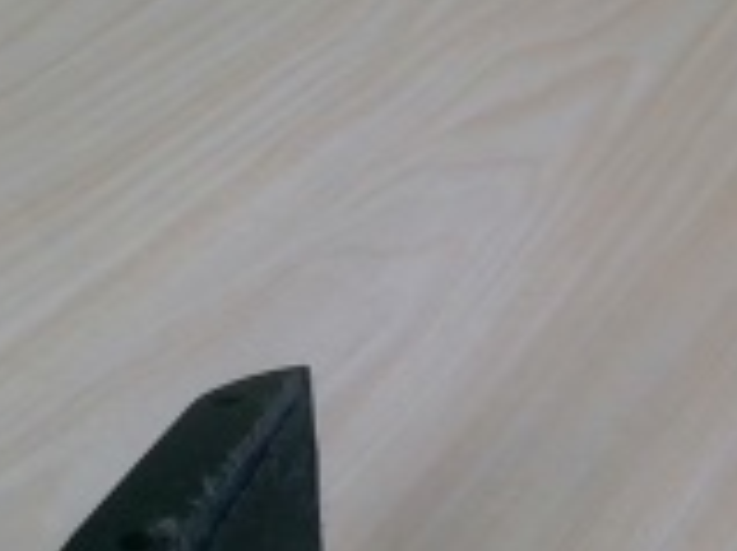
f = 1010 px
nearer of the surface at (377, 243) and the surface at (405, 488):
the surface at (405, 488)
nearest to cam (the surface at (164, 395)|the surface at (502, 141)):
the surface at (164, 395)
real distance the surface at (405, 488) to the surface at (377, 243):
7.2 centimetres
